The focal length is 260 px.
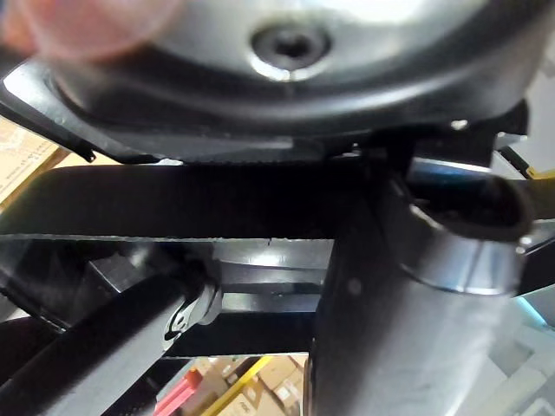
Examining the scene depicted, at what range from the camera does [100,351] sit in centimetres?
8.4

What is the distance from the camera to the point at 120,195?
90 millimetres

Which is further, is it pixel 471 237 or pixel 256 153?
pixel 256 153

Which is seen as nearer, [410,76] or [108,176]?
[410,76]

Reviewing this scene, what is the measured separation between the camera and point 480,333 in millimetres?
46

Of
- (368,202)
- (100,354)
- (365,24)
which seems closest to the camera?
(365,24)

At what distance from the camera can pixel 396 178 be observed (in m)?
0.052

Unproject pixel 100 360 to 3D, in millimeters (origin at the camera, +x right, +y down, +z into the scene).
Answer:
(-61, 45, 82)

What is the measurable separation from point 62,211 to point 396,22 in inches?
4.27

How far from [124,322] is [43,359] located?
0.076 feet

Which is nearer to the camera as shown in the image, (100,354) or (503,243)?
(503,243)

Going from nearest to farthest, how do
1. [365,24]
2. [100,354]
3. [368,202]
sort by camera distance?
[365,24]
[368,202]
[100,354]

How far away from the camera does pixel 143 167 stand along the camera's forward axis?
99 mm

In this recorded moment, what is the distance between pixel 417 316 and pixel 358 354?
0.79 inches

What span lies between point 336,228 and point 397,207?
33 mm

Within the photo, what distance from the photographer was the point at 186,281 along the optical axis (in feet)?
0.417

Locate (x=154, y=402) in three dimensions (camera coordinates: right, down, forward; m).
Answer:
(-0.070, 0.094, 0.133)

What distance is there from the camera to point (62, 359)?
0.078 meters

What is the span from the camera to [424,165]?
0.164ft

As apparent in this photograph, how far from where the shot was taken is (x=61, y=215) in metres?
0.087

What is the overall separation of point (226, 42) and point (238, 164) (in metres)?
0.055

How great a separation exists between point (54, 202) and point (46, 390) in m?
0.059

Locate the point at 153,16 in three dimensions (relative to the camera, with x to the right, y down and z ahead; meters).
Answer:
(-0.020, -0.030, 0.038)
